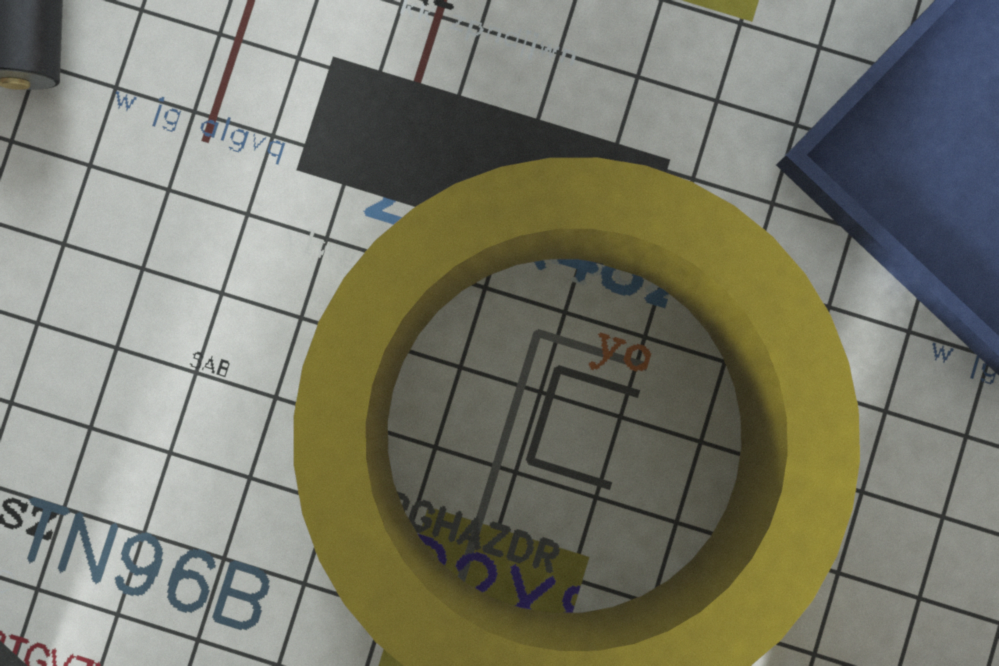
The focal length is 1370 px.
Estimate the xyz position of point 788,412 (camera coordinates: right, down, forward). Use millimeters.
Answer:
(52, 14, 246)

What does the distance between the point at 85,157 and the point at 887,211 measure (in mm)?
174

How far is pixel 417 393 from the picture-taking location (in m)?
0.294

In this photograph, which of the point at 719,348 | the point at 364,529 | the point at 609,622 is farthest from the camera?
the point at 719,348

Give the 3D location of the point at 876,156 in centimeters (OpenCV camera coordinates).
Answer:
(8.1, -3.8, 29.4)

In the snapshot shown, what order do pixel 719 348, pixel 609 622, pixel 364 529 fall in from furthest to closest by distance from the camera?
pixel 719 348 → pixel 609 622 → pixel 364 529

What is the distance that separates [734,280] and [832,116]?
6.0cm

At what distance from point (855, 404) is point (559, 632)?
2.81 inches

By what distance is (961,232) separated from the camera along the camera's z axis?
0.293 meters

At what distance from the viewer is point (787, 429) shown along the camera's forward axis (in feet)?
0.807

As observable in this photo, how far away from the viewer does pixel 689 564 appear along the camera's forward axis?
28.9 cm

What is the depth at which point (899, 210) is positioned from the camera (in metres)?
0.294

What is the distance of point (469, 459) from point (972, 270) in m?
0.115

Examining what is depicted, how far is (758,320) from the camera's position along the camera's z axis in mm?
247

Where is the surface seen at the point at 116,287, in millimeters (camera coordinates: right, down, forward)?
(-83, -10, 296)

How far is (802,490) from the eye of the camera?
0.804 feet

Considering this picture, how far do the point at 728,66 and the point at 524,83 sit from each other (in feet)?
0.146

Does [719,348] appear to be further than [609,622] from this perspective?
Yes

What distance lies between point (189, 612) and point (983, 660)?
0.169 metres

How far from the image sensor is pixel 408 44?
29.9 centimetres

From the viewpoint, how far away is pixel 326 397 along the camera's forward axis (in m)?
0.246

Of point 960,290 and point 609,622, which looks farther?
point 960,290
